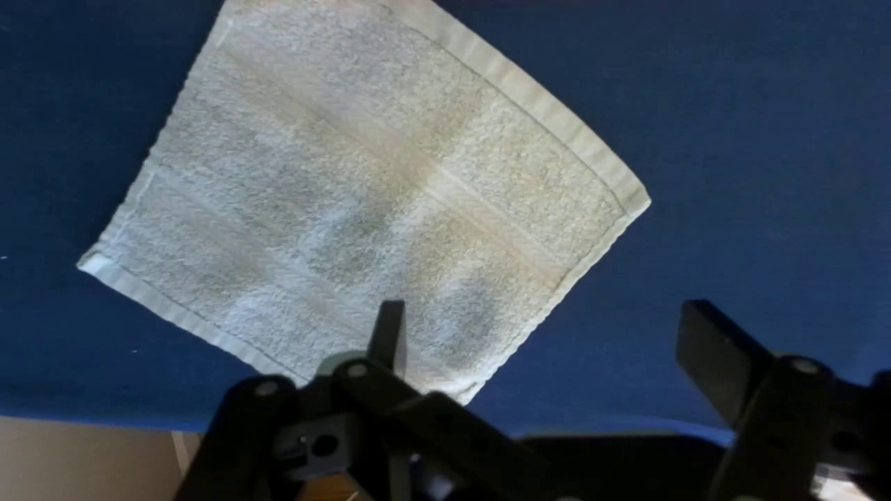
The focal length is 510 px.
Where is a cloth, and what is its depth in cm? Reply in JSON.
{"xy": [372, 171], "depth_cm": 28.0}
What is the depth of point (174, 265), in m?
0.294
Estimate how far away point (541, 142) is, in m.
0.277
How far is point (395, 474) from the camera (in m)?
0.097
